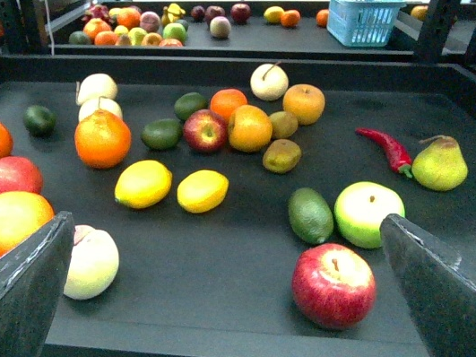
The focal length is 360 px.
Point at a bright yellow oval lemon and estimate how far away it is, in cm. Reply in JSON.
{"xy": [142, 183], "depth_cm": 53.2}
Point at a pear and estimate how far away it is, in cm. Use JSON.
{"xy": [440, 165], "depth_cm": 56.4}
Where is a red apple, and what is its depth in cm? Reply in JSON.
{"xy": [333, 284], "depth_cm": 34.9}
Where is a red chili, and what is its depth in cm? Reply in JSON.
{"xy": [387, 150], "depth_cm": 67.2}
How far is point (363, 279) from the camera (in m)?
0.352
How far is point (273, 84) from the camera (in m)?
0.885
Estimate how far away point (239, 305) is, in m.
0.407
